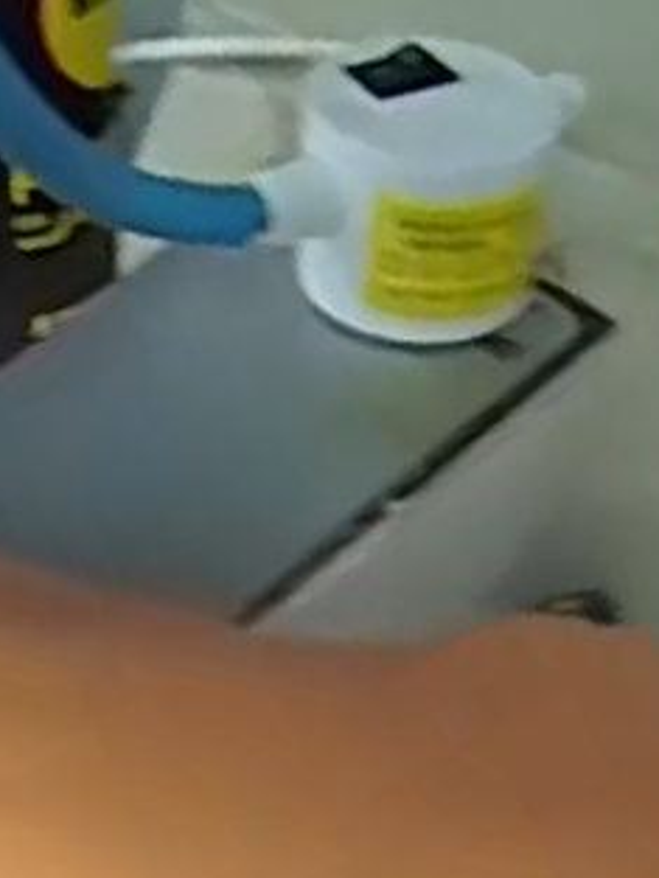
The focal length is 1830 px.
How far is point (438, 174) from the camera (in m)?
0.251
